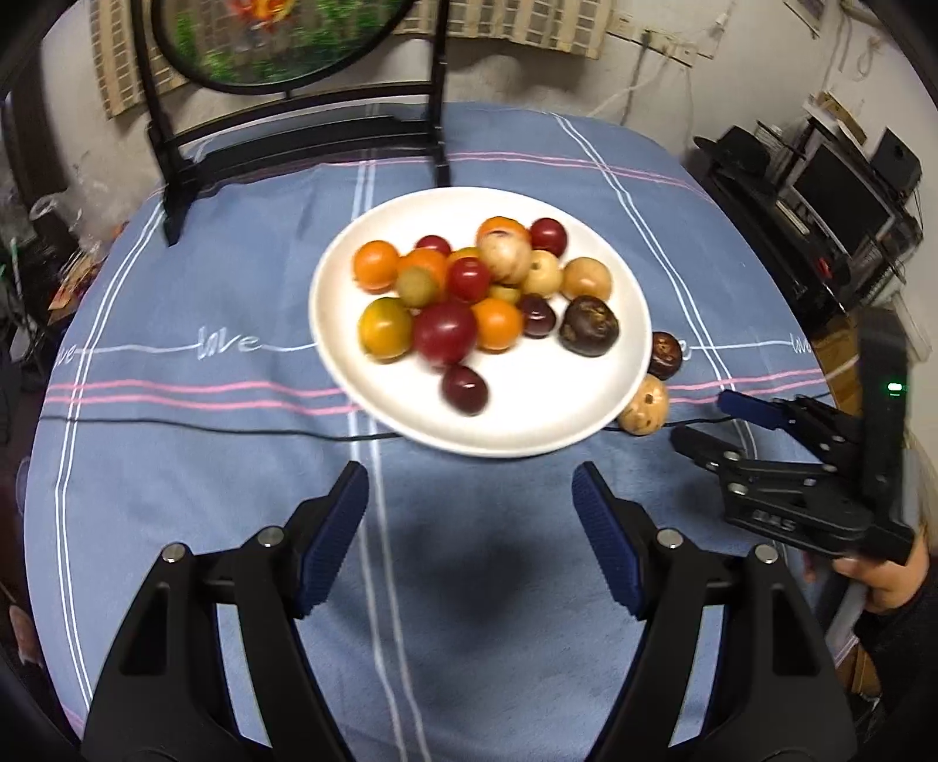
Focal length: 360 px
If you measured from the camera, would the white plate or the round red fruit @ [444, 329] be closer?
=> The round red fruit.
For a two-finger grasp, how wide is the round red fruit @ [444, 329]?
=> Roughly 4.0 cm.
